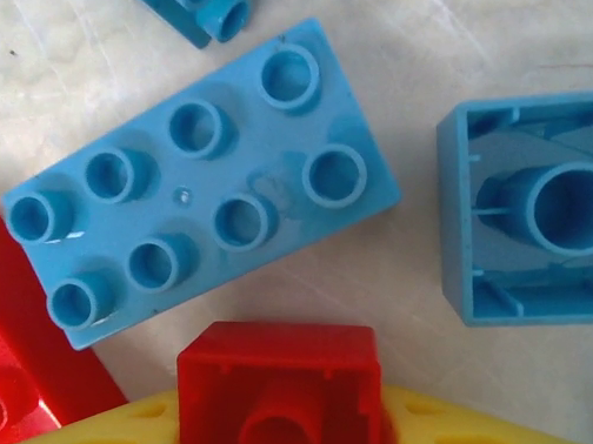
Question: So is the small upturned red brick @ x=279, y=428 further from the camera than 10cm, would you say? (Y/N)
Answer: N

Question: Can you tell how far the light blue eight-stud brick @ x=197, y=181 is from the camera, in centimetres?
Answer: approx. 7.4cm

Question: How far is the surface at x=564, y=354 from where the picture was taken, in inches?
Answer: approx. 3.4in

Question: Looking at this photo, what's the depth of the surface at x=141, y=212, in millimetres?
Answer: approx. 76mm

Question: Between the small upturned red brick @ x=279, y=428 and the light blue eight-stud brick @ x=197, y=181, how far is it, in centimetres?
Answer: approx. 4.3cm

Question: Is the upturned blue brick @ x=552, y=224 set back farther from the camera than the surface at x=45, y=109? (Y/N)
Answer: N

